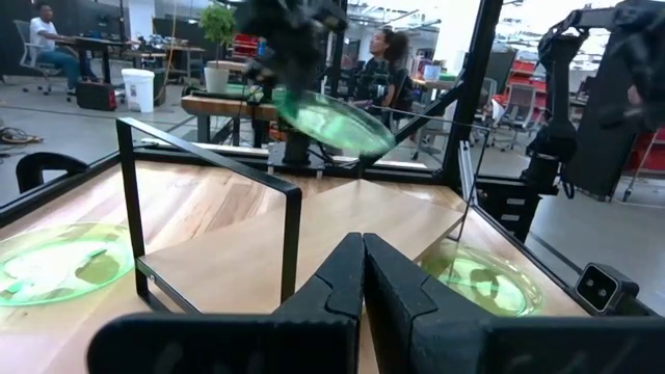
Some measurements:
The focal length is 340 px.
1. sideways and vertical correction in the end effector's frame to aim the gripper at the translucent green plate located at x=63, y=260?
left: 324 millimeters, then down: 153 millimeters
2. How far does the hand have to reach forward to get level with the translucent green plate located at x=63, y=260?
236 millimeters
